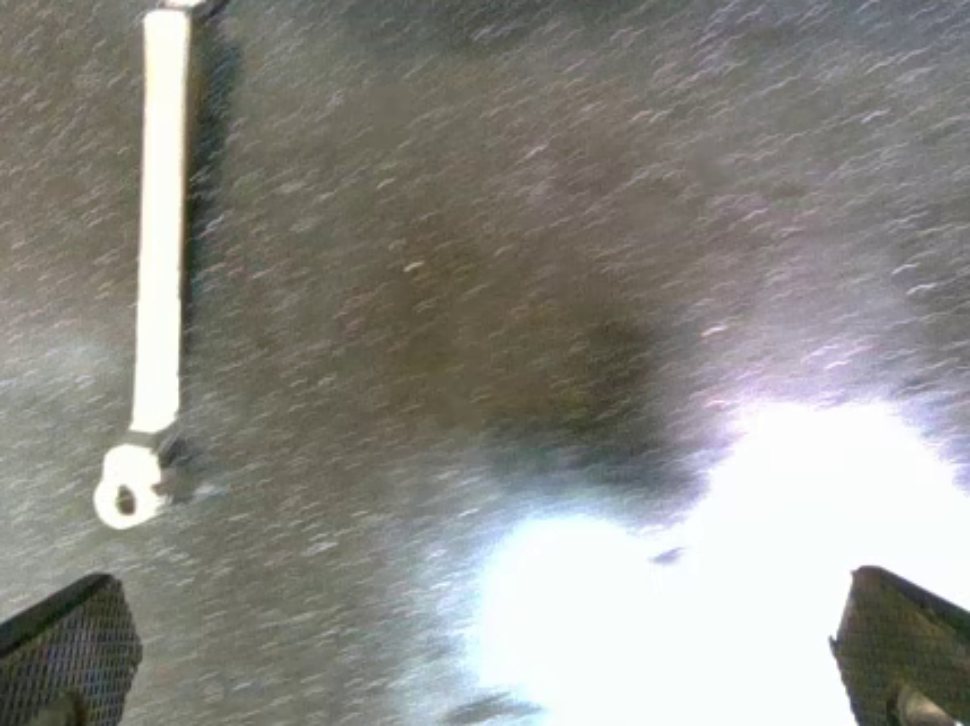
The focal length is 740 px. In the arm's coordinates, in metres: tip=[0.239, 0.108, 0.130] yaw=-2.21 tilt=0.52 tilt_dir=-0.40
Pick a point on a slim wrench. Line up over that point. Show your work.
Slim wrench: pixel (163, 258)
Where the gripper would land: (550, 486)
Error right in the picture ≈ -0.124 m
Error up in the picture ≈ 0.069 m
Picture right, in the arm's axes = (cos(yaw), sin(yaw)) = (cos(-2.21), sin(-2.21)) = (-0.597, -0.803)
Picture up, in the arm's axes = (-sin(yaw), cos(yaw)) = (0.803, -0.597)
Move = error right * picture right + error up * picture up = -0.124 * (-0.597, -0.803) + 0.069 * (0.803, -0.597) = (0.129, 0.058) m
Target = tip + move = (0.239, 0.108) + (0.129, 0.058) = (0.368, 0.166) m
Distance to move = sqrt(0.129^2 + 0.058^2) = 0.141 m
Lined up before moving (within 0.02 m)? 0.141 >= 0.02, so no
